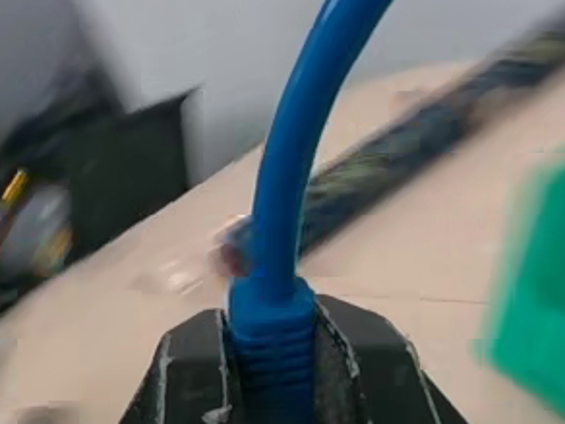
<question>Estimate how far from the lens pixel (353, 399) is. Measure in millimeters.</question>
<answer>73 mm</answer>
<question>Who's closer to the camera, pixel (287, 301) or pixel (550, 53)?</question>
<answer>pixel (287, 301)</answer>
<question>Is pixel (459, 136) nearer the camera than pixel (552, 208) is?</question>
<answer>no</answer>
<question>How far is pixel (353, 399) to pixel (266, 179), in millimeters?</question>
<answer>25 mm</answer>
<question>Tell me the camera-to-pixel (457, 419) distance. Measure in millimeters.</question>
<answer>71 mm</answer>
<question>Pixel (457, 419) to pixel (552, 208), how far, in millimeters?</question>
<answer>193 mm</answer>
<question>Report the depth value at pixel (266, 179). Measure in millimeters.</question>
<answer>82 mm</answer>
